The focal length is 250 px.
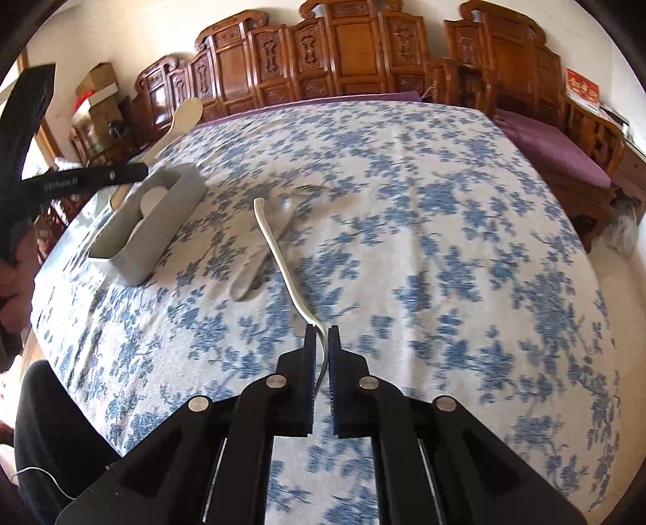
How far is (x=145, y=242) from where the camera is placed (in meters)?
0.248

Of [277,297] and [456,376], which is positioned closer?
[456,376]

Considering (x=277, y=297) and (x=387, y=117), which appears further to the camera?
(x=387, y=117)

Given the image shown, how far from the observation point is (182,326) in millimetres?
206

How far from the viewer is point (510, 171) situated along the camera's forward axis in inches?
10.72

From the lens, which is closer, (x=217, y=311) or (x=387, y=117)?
(x=217, y=311)

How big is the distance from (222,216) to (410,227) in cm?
23.0

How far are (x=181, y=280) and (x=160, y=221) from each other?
0.097 metres

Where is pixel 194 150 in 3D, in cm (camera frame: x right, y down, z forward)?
(-33.5, -32.2, 53.6)

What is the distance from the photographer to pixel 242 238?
0.264 m

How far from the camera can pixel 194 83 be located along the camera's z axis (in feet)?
3.609

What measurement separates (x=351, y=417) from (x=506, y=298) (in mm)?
179

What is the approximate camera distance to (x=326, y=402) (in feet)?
0.492

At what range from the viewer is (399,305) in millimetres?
184

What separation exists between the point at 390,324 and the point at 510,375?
105 millimetres

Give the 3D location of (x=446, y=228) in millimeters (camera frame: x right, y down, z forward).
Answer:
(125, -44, 224)

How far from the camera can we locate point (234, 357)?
180mm

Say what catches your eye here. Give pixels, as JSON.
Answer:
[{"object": "fork", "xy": [277, 250]}]
